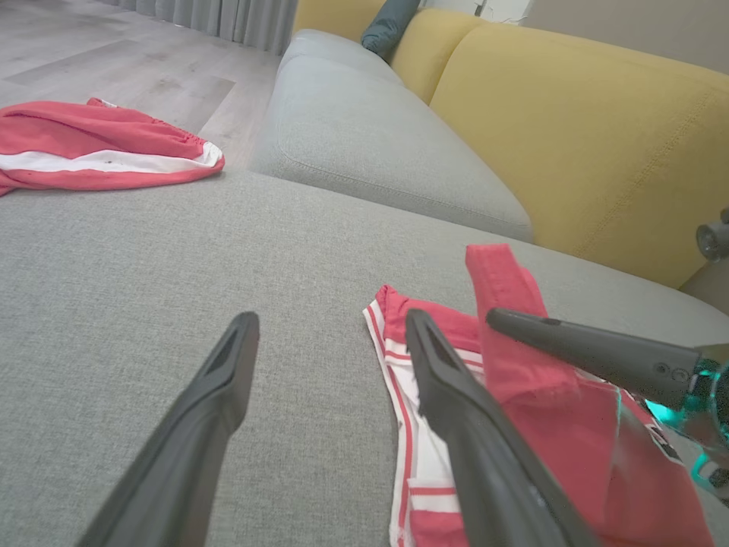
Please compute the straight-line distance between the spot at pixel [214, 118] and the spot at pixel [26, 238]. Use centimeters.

154.1 cm.

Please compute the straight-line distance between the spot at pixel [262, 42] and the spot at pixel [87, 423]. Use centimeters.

386.9 cm.

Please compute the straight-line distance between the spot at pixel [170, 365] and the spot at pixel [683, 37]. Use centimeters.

135.2 cm.

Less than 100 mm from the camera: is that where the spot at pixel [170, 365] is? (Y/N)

N.

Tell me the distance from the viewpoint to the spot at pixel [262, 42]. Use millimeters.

3292 mm.

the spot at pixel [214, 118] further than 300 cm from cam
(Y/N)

N.

